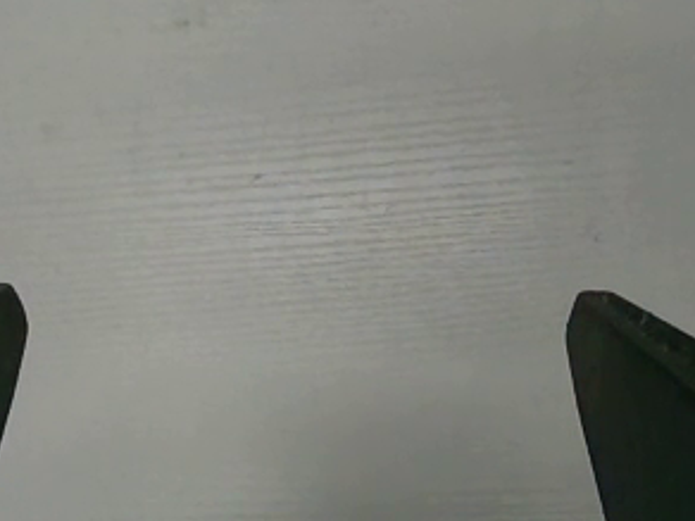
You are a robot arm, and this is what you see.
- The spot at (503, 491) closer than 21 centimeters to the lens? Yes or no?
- no
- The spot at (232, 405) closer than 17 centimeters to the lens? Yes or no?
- no
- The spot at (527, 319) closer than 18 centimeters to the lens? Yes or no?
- no
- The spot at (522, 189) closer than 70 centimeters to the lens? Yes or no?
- yes
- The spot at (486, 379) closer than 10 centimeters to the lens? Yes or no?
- no
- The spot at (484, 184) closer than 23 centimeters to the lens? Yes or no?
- no
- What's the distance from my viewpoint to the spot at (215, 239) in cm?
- 31.1 centimeters
